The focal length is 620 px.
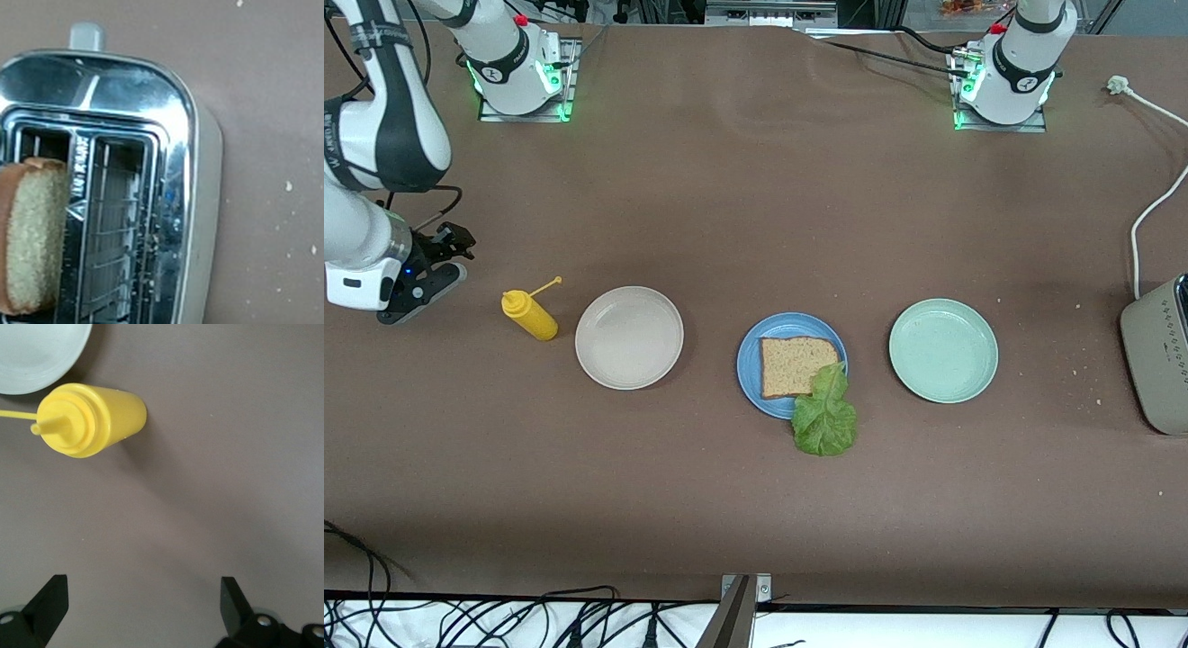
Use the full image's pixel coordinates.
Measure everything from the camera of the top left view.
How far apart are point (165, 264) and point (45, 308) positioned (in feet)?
0.318

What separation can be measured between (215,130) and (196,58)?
3.82 inches

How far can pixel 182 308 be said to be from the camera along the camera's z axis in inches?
16.99

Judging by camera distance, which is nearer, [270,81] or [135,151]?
[135,151]

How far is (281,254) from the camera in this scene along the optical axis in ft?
1.930

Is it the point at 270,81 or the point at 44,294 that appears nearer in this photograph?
the point at 44,294

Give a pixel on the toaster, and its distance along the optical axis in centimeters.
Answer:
(193, 186), 42.9 centimeters

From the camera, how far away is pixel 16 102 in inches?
17.70

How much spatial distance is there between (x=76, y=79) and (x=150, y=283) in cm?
14.6

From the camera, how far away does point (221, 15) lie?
0.614 meters

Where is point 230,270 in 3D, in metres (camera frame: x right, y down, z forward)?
(0.066, 0.105, 0.597)

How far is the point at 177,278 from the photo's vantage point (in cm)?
42.6

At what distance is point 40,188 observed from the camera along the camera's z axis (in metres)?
0.439

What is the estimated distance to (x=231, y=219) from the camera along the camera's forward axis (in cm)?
60.0

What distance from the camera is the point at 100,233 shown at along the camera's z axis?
0.450 metres

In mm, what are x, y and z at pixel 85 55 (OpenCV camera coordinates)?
(-49, -70, 443)

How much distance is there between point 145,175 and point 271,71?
22.7 cm

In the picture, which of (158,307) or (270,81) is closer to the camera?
(158,307)
